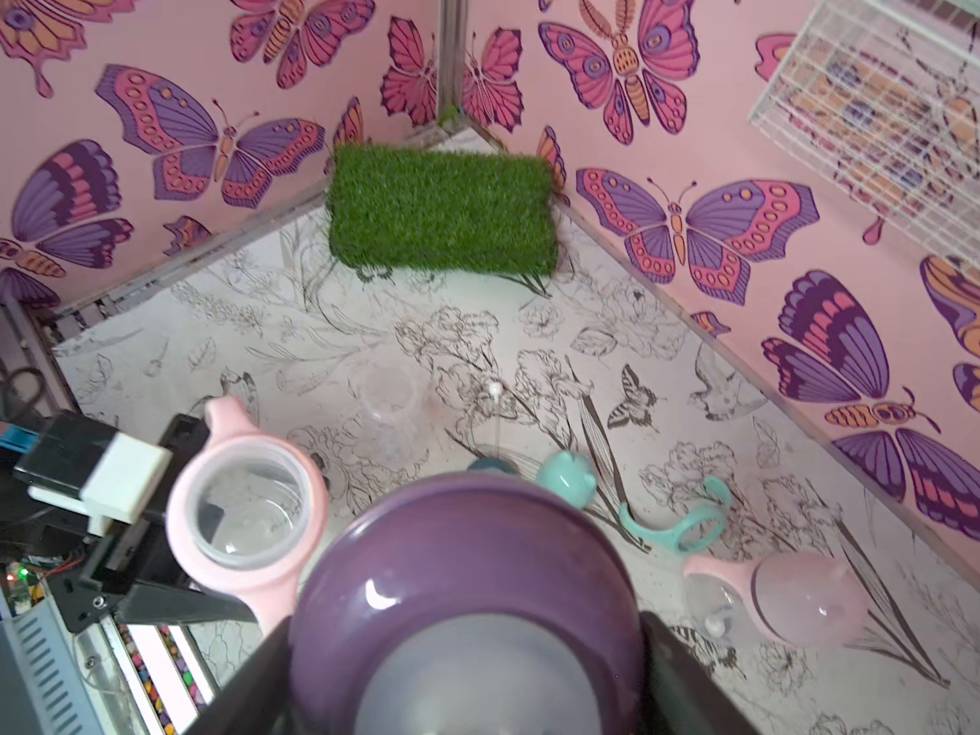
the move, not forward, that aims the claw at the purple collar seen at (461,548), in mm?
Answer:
left 1 millimetre / up 34 millimetres
